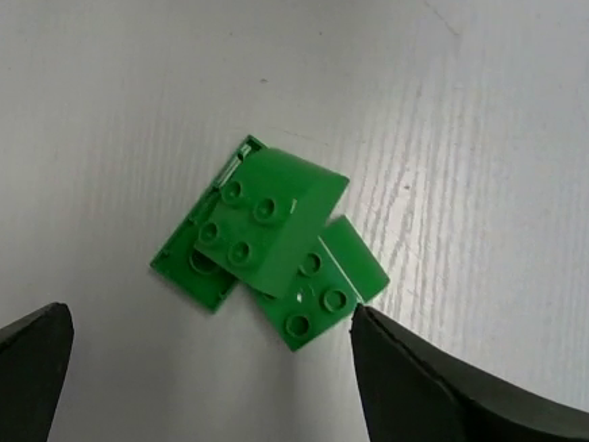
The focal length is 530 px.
<question>aim check on the dark green lego seen at x=338, y=275, tolerance 2.3 centimeters</question>
<answer>No.</answer>
